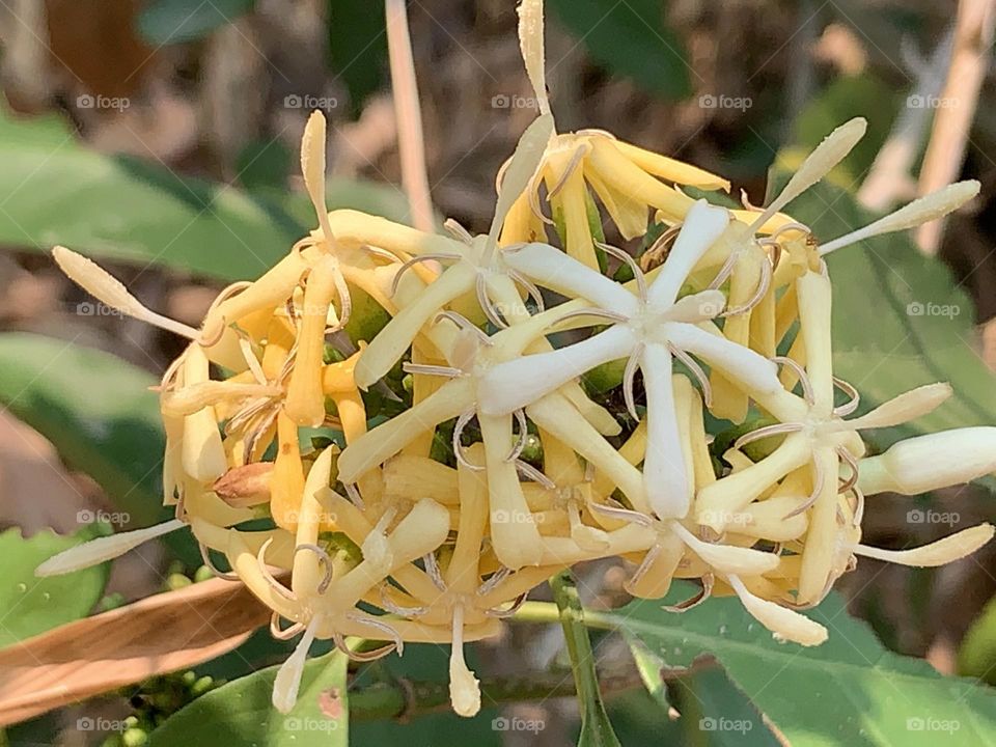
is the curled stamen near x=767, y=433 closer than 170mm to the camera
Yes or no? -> Yes
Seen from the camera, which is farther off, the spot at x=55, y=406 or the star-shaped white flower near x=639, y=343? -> The spot at x=55, y=406
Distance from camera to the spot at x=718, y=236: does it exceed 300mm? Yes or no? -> No
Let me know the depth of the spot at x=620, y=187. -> 127mm
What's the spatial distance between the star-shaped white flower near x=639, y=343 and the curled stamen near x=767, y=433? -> 11mm
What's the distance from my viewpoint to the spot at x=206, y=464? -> 123mm
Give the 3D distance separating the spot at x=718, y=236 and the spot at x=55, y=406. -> 76mm
